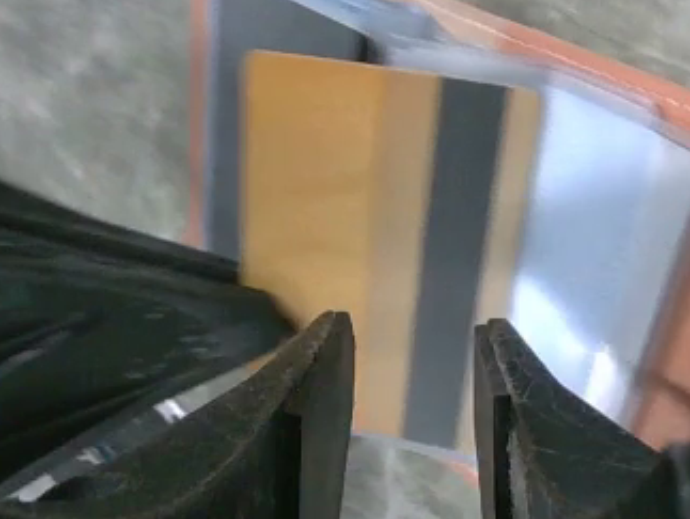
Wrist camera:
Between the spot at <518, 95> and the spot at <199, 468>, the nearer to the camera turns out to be the spot at <199, 468>.
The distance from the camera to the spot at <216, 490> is 3 inches.
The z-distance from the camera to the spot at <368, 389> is 7 inches.
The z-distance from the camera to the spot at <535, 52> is 6 inches.
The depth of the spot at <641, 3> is 5 inches.
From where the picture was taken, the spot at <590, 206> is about 6 inches away.
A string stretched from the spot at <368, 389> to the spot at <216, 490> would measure 4 inches.
